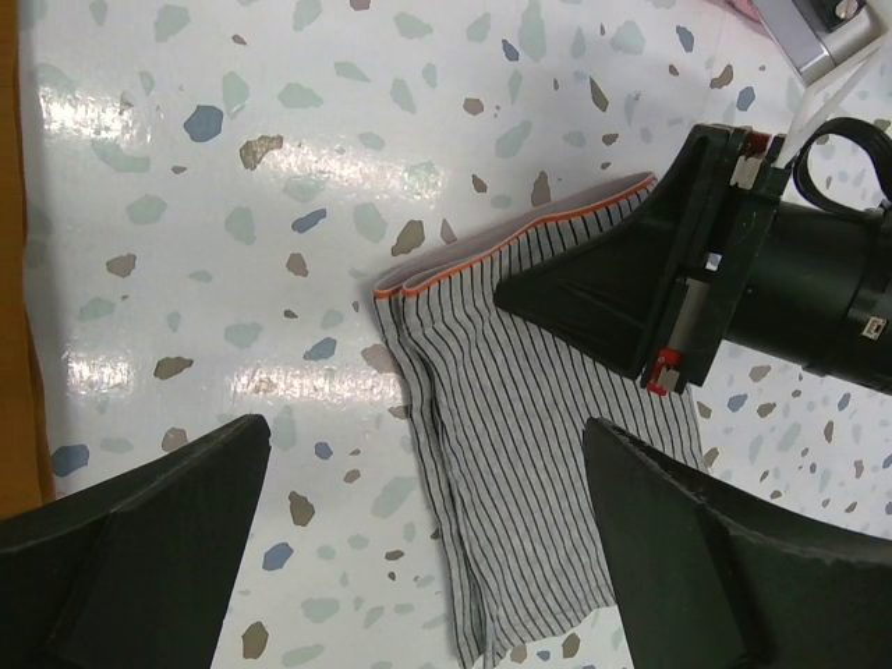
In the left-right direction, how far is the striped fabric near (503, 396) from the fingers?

3.4 cm to the right

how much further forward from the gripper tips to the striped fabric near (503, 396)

~8.7 cm

